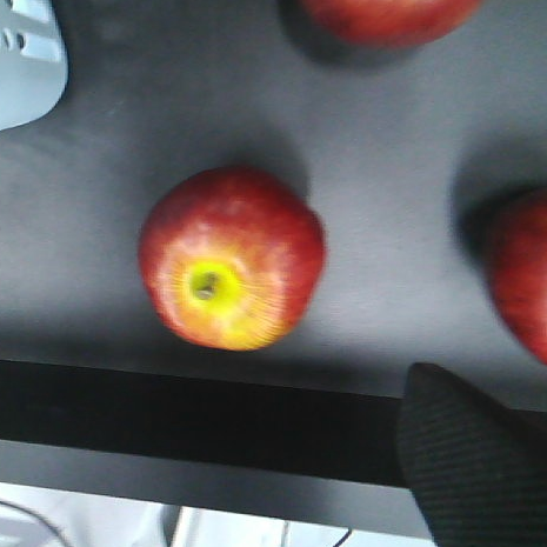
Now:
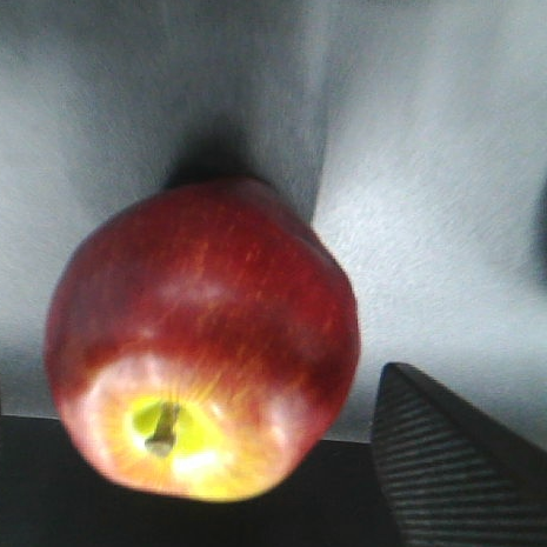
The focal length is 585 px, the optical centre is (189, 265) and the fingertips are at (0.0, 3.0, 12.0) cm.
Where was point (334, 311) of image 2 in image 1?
[307, 217]
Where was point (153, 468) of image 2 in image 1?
[199, 316]
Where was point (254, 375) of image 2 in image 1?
[258, 240]
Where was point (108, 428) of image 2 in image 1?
[175, 285]
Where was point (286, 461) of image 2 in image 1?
[279, 303]
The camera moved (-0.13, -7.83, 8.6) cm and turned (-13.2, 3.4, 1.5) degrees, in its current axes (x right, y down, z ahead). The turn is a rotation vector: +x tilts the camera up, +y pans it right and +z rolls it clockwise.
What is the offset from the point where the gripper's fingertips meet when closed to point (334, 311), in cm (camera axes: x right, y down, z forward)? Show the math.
Same point in image 1: (307, 217)
Lens distortion: small
With the camera's turn undone = (307, 217) rotated by (13.2, -3.4, -1.5) degrees = (273, 75)
Shift in y = 75 - 311 = -236 px
Pixels from centre = 75 - 265 = -190 px
Depth = (focal length * move down - pixels from centre * move ahead) / shift = (585 * (-7.83) - (-190) * 8.6) / (-236) = (-4580.55 - (-1634)) / (-236) = -2946.55 / (-236) = 12.5 cm
Right of the camera = (x - centre x) * depth / focal length = (334 - 189) * 12.5 / 585 = 3.1 cm
Down from the camera = (y - centre y) * depth / focal length = (311 - 265) * 12.5 / 585 = 1.0 cm
From the fingertips = (right, down, depth) - fingertips = (3.1, 1.0, 12.5) - (0.0, 3.0, 12.0) = (3.1, -2.0, 0.5) cm
Between the fingers? no
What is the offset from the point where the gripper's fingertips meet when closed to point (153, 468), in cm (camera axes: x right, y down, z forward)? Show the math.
Same point in image 1: (199, 316)
Lens distortion: small
With the camera's turn undone = (199, 316) rotated by (13.2, -3.4, -1.5) degrees = (164, 181)
Shift in y = 181 - 468 = -287 px
Pixels from centre = 181 - 265 = -84 px
Depth = (focal length * move down - pixels from centre * move ahead) / shift = (585 * (-7.83) - (-84) * 8.6) / (-287) = (-4580.55 - (-722.4)) / (-287) = -3858.15 / (-287) = 13.4 cm
Right of the camera = (x - centre x) * depth / focal length = (153 - 189) * 13.4 / 585 = -0.8 cm
Down from the camera = (y - centre y) * depth / focal length = (468 - 265) * 13.4 / 585 = 4.6 cm
From the fingertips = (right, down, depth) - fingertips = (-0.8, 4.6, 13.4) - (0.0, 3.0, 12.0) = (-0.8, 1.6, 1.4) cm
Between the fingers? no
